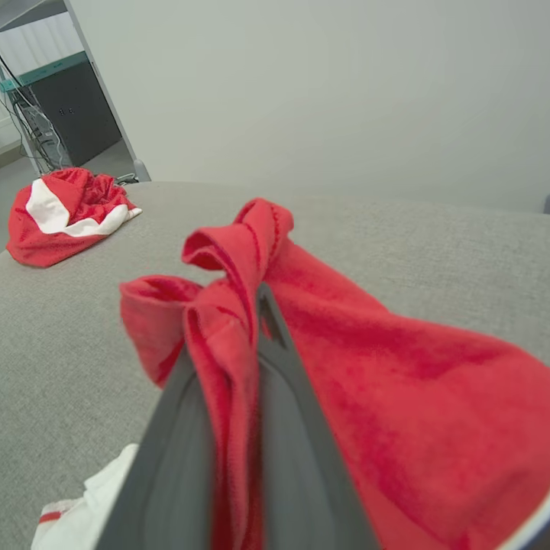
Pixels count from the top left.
- Judging by the image, how wide do you think the cloth at 73,207 is (centimeters)? Format: JSON
- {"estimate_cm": 16.5}
- what depth is the garment at 73,518 at
[centimeters] Format: JSON
- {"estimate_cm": 15.7}
- Can you measure the garment at 73,518 to the cloth at 73,207 (centimeters)? Format: JSON
- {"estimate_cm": 36.5}
- How far does the camera sit from the cloth at 73,207 (centimeters)? Format: JSON
- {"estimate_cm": 44.5}
